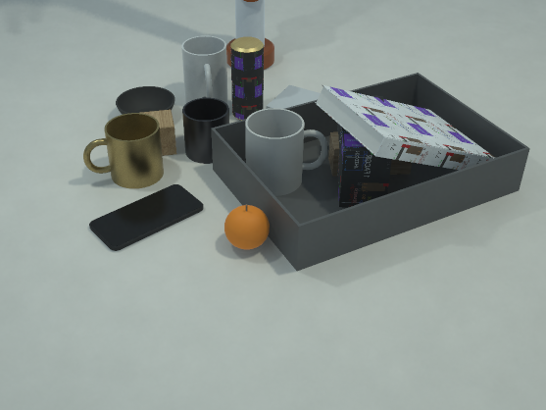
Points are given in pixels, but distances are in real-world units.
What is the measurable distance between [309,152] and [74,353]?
0.51 metres

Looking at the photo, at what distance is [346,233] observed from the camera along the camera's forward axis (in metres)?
0.98

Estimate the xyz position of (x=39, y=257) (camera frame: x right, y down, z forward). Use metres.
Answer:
(-0.310, 0.070, 0.985)

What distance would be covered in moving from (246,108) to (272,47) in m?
0.22

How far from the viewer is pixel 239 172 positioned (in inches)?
41.39

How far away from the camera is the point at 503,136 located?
3.629ft

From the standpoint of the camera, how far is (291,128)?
110.8 cm

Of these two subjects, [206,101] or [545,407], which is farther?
[206,101]

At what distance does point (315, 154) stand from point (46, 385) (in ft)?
1.83

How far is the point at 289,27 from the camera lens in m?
1.56

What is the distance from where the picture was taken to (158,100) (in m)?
1.29

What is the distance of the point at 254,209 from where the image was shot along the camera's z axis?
984mm

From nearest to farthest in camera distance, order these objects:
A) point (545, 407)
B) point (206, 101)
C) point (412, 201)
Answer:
point (545, 407) < point (412, 201) < point (206, 101)

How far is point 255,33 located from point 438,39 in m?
0.40

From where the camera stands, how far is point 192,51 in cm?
129.2

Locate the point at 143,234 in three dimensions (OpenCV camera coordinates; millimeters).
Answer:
(-176, 41, 1013)
